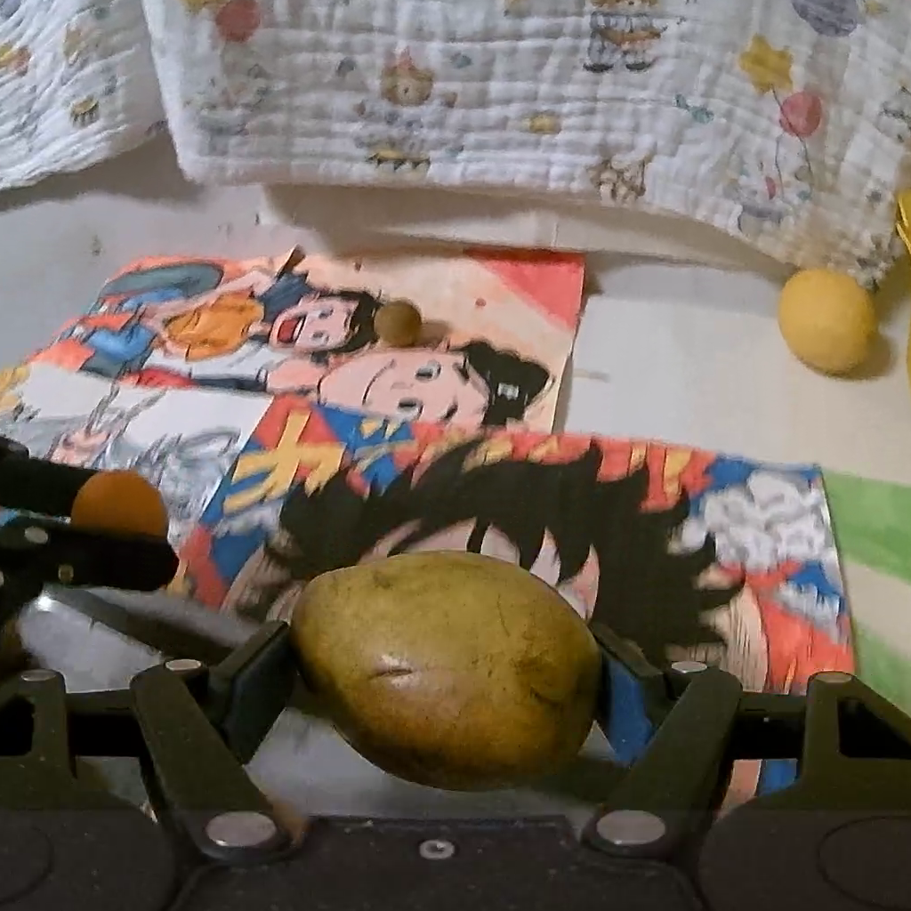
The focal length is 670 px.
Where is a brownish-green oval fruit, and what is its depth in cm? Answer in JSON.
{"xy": [447, 665], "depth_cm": 10.8}
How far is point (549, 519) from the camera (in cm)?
26.1
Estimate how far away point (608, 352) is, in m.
0.352
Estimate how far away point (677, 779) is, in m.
0.065
